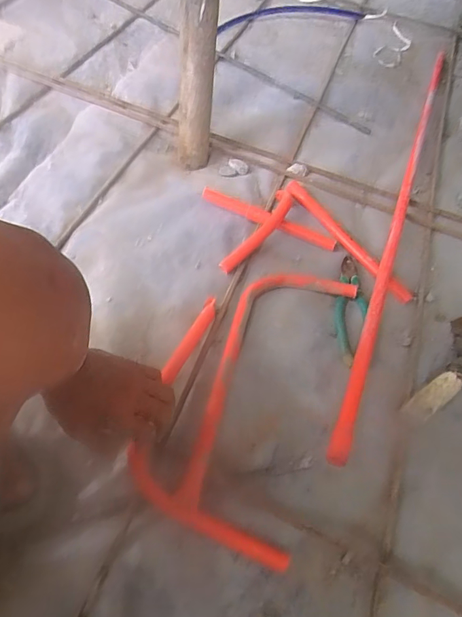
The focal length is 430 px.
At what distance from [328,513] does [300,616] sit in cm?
10.8

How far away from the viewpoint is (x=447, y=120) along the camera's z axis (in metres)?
1.065

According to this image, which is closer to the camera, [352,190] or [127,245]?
[127,245]

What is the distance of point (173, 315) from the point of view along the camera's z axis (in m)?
0.679

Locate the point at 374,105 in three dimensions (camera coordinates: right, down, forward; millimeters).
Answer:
(358, -505, 1083)

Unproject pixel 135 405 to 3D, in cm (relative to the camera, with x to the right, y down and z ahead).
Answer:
(-10.3, 10.5, 47.1)

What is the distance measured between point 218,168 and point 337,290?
369 mm

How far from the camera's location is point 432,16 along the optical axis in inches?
64.95

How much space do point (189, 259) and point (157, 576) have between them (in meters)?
0.456

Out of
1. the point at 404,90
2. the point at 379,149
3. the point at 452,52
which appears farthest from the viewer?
the point at 452,52

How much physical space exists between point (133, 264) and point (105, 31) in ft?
2.796

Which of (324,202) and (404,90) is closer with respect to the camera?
(324,202)

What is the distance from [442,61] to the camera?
4.019ft

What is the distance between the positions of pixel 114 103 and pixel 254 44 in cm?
53.5

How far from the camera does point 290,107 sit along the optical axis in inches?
41.66

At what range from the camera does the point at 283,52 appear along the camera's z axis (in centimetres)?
127.8

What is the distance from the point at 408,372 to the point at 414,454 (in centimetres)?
12.9

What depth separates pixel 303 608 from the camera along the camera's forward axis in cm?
46.5

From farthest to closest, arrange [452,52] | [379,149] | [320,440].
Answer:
[452,52]
[379,149]
[320,440]

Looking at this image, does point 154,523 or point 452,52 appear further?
point 452,52

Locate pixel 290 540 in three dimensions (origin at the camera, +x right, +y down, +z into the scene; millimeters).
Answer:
(68, 264, 495)

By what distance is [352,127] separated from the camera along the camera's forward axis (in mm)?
1020

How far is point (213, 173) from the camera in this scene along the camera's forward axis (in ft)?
2.864
